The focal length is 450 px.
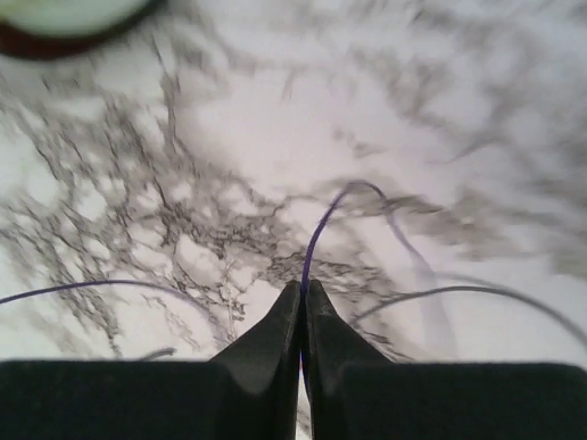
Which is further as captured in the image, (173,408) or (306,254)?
(306,254)

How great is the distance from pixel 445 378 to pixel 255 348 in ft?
0.20

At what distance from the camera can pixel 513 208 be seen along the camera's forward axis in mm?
261

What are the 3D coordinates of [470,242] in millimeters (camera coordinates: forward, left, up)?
(264, -107, -14)

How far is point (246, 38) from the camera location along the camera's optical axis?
312 millimetres

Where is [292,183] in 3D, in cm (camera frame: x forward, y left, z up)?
(29.1, 0.0, 2.3)

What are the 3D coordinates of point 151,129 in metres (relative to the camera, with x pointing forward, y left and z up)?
(0.317, 0.098, 0.063)

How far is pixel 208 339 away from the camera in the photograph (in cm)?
28.9

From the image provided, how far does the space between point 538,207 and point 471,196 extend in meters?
0.04

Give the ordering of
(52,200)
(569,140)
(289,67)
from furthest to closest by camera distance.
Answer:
(52,200) > (289,67) > (569,140)

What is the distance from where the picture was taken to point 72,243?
0.32 metres

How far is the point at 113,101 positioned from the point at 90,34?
4.5 centimetres

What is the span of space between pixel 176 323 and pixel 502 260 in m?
0.21

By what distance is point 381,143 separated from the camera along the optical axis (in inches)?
11.14

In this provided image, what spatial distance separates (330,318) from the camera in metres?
0.10

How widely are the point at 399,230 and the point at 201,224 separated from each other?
5.09 inches

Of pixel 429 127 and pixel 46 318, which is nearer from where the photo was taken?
pixel 429 127

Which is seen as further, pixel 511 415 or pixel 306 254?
pixel 306 254

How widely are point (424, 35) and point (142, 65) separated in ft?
0.64

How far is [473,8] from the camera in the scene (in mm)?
282

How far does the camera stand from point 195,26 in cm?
32.1

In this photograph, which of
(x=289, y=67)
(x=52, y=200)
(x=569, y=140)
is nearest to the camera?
(x=569, y=140)

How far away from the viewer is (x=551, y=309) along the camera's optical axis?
0.25m
